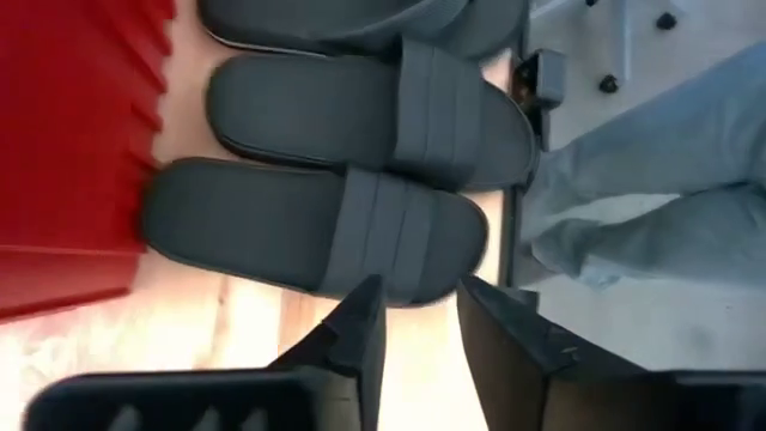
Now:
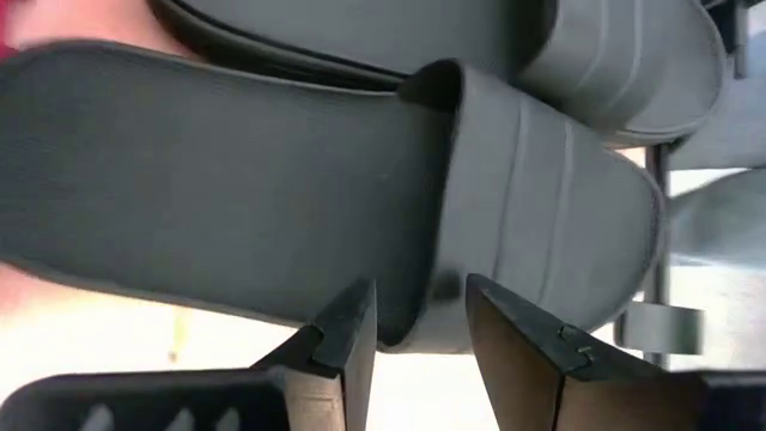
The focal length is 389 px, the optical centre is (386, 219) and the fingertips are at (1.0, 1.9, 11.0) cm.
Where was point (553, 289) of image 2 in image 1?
[403, 268]
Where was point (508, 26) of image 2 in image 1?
[386, 131]
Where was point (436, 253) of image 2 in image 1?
[331, 251]
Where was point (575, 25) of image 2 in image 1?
[410, 135]
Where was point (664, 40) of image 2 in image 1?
[485, 132]
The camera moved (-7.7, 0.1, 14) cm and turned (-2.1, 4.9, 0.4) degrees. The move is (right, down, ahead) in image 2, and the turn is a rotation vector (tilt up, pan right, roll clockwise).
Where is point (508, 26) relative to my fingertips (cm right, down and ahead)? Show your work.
Same point in image 1: (386, 131)
Lens distortion: small
Without the rotation = (386, 131) rotated by (2.1, -4.9, -0.4) degrees = (352, 116)
Shift in x = 352 − 508 = -156 px
Pixels from centre = 352 − 386 = -34 px
Depth = (focal length × move right − pixels from centre × move ahead) / shift = (389 × (-7.7) − (-34) × 14) / (-156) = (-2995.3 − (-476)) / (-156) = -2519.3 / (-156) = 16.1 cm
Right of the camera = (x − centre x) × depth / focal length = (508 − 386) × 16.1 / 389 = 5.0 cm
Down from the camera = (y − centre y) × depth / focal length = (26 − 219) × 16.1 / 389 = -8.0 cm
From the fingertips = (right, down, depth) − fingertips = (5.0, -8.0, 16.1) − (1.0, 1.9, 11.0) = (4.0, -9.9, 5.1) cm
Between the fingers? no
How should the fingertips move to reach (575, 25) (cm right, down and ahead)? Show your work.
Same point in image 1: (410, 135)
Lens distortion: small
Without the rotation = (410, 135) rotated by (2.1, -4.9, -0.4) degrees = (376, 120)
Shift in x = 376 − 575 = -199 px
Pixels from centre = 376 − 386 = -10 px
Depth = (focal length × move right − pixels from centre × move ahead) / shift = (389 × (-7.7) − (-10) × 14) / (-199) = (-2995.3 − (-140)) / (-199) = -2855.3 / (-199) = 14.3 cm
Right of the camera ≈ 7.1 cm
Down from the camera ≈ -7.2 cm
From the fingertips = (right, down, depth) − fingertips = (7.1, -7.2, 14.3) − (1.0, 1.9, 11.0) = (6.1, -9.1, 3.3) cm
Between the fingers? no
